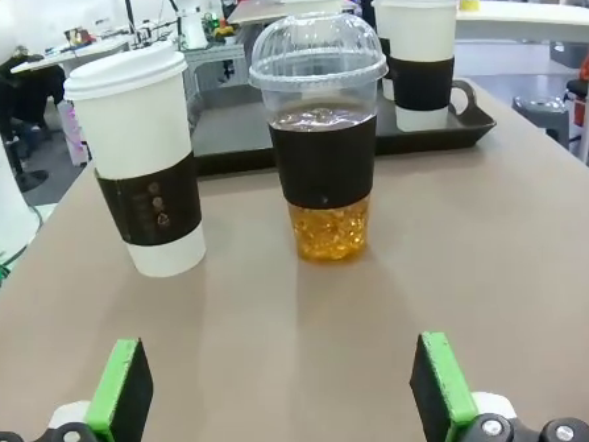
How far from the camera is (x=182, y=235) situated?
351 millimetres

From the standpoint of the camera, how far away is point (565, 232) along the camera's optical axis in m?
0.357

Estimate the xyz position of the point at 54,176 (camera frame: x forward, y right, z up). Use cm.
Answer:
(297.1, -163.9, 30.2)

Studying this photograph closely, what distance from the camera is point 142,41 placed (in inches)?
93.78

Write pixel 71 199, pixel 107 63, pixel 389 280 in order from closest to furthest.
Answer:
pixel 107 63
pixel 389 280
pixel 71 199

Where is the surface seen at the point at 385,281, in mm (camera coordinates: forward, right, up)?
(336, 65, -43)

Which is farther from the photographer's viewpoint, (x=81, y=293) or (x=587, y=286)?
(x=81, y=293)

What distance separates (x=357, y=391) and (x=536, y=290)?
150 mm

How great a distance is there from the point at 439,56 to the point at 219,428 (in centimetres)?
43.8

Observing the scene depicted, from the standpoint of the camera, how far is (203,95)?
0.730 meters

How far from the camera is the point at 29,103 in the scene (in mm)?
2788

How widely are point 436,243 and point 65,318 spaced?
29.5cm

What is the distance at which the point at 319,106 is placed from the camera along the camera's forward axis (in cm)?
28.4

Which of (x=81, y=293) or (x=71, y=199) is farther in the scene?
(x=71, y=199)

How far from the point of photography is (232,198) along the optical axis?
0.468 m

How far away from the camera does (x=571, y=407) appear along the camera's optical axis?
0.217 m

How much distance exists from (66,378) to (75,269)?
13.0cm

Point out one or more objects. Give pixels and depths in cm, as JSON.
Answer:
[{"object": "iced coffee", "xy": [319, 135], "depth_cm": 29.4}, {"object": "white cup", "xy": [144, 160], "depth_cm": 30.8}]
